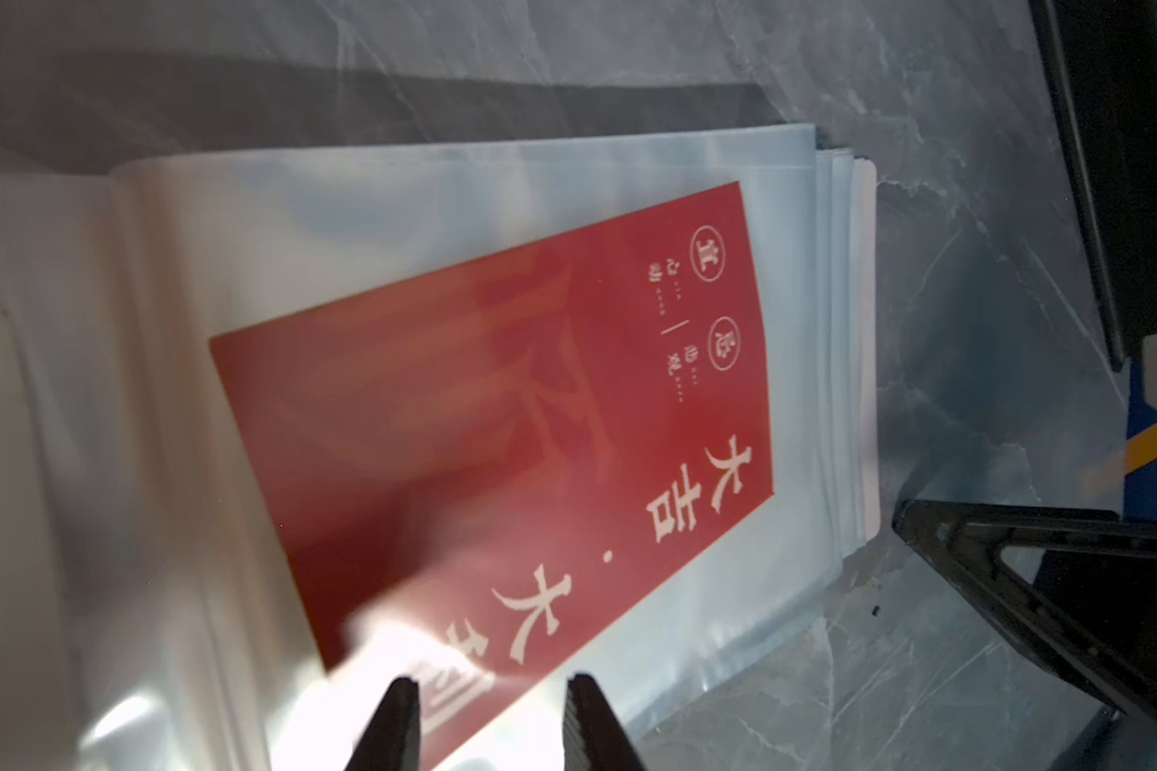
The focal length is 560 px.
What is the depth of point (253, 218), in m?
0.093
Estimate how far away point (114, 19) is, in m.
0.101
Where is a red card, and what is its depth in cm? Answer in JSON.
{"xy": [506, 426], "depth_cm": 12.3}
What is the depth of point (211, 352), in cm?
9.2
